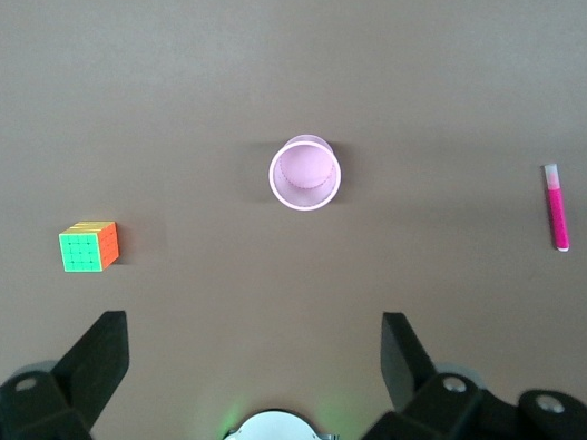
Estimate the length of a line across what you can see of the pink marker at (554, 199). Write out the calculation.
Real span ~ 13.1 cm
Edges: (549, 164), (563, 251)
Span in the image = sqrt((563 - 549)**2 + (251 - 164)**2) = 88 px
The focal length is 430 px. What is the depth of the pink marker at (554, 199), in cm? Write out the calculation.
Distance from the camera = focal length * real span / span in the image = 430 * 13.1 / 88 = 64.0 cm
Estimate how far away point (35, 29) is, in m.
0.633
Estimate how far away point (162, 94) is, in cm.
63.8
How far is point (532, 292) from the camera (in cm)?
65.5
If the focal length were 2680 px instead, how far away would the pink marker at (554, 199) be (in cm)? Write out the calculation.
Distance from the camera = focal length * real span / span in the image = 2680 * 13.1 / 88 = 399.0 cm
